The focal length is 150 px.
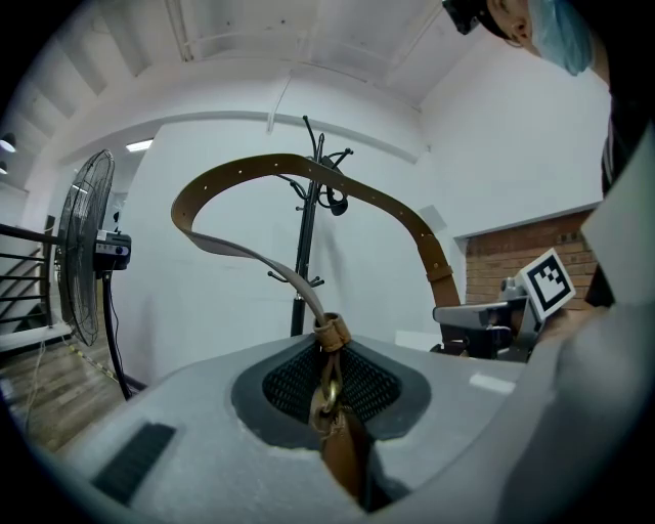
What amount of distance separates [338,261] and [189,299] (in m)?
0.886

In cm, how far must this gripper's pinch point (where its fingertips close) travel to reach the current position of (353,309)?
84.9

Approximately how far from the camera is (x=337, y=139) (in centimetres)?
100.0

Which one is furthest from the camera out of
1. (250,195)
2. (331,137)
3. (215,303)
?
(331,137)

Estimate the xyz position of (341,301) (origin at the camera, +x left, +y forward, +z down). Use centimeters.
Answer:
(-8.2, 89.3, 24.5)

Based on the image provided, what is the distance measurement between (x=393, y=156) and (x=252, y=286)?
1.455 m

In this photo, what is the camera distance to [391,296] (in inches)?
38.60

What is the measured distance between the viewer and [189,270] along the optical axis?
27.23 inches

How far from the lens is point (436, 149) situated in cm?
109.7

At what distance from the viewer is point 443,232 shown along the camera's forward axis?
1.040 m

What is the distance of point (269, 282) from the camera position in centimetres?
80.1

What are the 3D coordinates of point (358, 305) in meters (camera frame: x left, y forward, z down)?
(-0.192, 0.918, 0.280)

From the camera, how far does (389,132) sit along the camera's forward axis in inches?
42.21

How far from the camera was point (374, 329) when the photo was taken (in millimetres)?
930

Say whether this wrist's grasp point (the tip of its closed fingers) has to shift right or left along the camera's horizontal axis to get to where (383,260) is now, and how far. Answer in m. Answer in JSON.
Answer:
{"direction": "right", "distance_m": 0.362}

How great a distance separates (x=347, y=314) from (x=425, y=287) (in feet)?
2.184

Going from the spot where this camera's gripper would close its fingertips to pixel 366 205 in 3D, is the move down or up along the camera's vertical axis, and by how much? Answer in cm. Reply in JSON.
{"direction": "up", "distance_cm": 42.8}

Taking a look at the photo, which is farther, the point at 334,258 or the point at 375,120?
the point at 375,120

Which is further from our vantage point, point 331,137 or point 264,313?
point 331,137

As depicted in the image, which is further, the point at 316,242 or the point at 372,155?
the point at 372,155

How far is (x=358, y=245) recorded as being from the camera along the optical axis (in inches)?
37.55

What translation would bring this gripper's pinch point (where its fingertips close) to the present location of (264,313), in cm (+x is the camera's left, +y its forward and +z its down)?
(34.9, 66.8, 23.8)

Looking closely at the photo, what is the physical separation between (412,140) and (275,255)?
1.593m

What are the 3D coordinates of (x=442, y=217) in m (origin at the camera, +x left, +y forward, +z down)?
(-0.902, 1.024, -0.335)

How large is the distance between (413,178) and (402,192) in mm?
248

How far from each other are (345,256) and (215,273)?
0.748m

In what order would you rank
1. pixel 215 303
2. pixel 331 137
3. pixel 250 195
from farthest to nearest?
pixel 331 137 → pixel 250 195 → pixel 215 303
